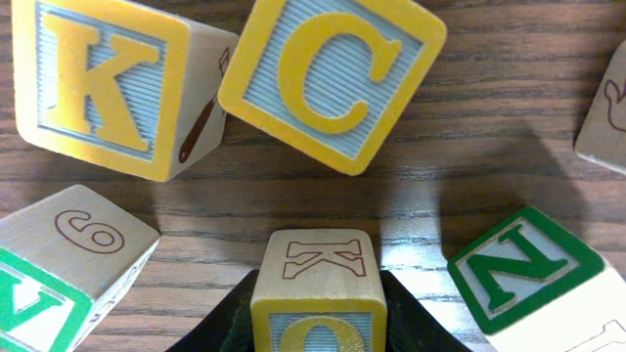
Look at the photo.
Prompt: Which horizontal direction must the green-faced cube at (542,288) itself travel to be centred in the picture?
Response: left

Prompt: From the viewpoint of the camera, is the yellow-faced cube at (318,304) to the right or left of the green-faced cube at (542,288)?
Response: left

